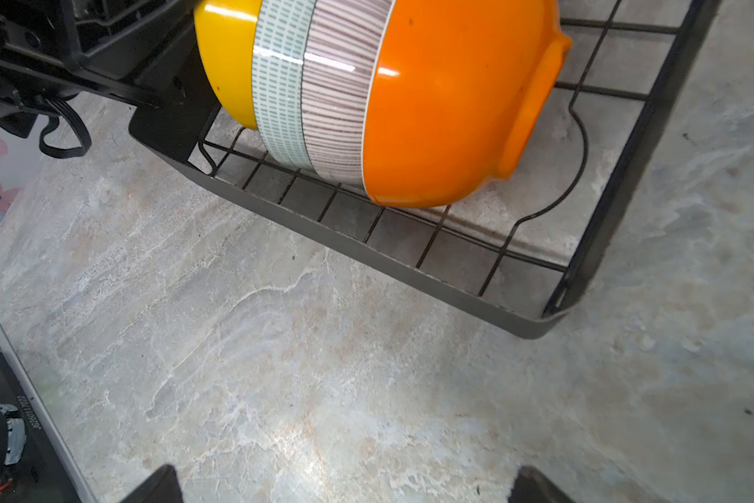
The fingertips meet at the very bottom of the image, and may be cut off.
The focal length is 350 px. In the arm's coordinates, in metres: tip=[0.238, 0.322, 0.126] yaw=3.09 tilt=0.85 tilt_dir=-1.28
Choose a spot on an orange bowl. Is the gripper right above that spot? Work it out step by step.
Orange bowl: pixel (445, 92)
Where the gripper would land: (426, 448)
Gap right in the image ~ 0.034 m
Gap up in the image ~ 0.127 m
Image right, in the arm's axes = (cos(yaw), sin(yaw)) = (cos(3.09), sin(3.09)) = (-0.999, 0.052)
Image up, in the arm's axes = (-sin(yaw), cos(yaw)) = (-0.052, -0.999)
Move = gap right * image right + gap up * image up = 0.034 * (-0.999, 0.052) + 0.127 * (-0.052, -0.999) = (-0.041, -0.125) m
Target = tip + move = (0.238, 0.322) + (-0.041, -0.125) = (0.197, 0.197) m
Length of the move = sqrt((-0.041)**2 + (-0.125)**2) = 0.132 m
Lined up (within 0.02 m)? 0.132 >= 0.02, so no
